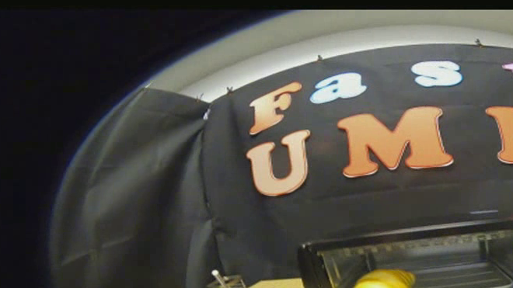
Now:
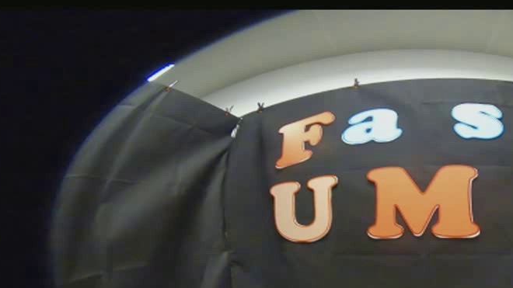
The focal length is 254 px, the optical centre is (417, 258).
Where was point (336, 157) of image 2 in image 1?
[307, 115]
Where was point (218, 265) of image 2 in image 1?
[203, 233]
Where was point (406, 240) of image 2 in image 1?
[381, 175]
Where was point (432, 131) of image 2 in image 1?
[395, 84]
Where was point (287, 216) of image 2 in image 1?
[264, 173]
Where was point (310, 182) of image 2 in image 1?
[284, 139]
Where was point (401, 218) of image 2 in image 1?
[374, 156]
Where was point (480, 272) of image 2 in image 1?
[459, 201]
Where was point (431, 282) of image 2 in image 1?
[412, 217]
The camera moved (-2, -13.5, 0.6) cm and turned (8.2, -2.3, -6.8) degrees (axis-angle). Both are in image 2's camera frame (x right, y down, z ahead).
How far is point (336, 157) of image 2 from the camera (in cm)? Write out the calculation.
Same point in image 1: (307, 115)
Lens distortion: too large to triangulate
Estimated depth ≈ 87.1 cm
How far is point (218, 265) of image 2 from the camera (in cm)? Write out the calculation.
Same point in image 1: (203, 233)
Lens distortion: too large to triangulate
Estimated depth ≈ 87.8 cm
